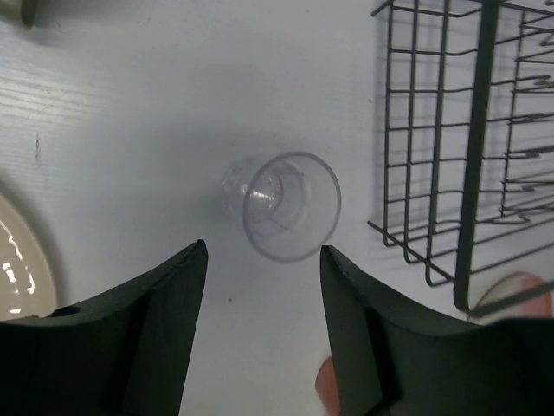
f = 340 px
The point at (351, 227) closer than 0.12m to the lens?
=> no
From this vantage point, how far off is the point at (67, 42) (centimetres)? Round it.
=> About 19cm.
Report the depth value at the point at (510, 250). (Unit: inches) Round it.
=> Looks like 17in.
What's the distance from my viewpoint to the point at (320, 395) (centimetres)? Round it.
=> Roughly 31cm.
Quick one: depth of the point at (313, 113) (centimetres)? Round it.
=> That's 26cm.
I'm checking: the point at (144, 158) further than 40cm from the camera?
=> no
